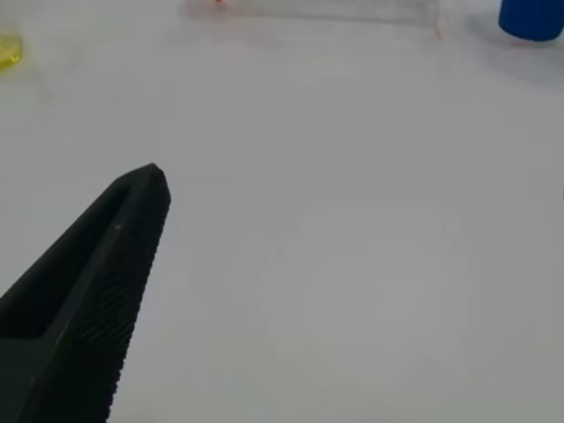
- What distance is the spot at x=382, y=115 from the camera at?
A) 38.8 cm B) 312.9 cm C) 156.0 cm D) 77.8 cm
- A
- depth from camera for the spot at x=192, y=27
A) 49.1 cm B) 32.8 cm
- A
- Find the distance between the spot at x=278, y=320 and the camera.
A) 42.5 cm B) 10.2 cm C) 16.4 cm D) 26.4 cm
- D
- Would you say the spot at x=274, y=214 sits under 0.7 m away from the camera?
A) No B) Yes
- B
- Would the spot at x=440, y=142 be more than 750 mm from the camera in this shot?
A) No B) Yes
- A
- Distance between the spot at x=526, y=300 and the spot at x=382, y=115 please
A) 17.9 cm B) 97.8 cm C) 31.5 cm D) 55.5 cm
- A
